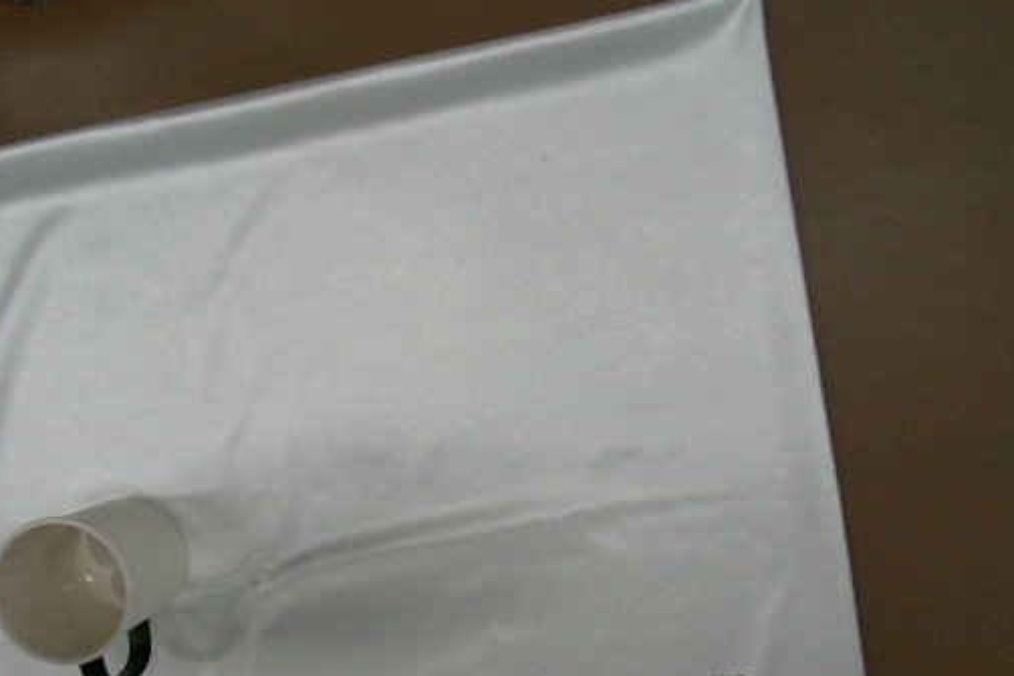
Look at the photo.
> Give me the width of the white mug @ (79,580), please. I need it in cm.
10.0 centimetres
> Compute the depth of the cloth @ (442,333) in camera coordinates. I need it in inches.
21.7 inches
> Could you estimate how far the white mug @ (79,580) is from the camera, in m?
0.549 metres
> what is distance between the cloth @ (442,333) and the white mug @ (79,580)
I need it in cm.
31.1 centimetres
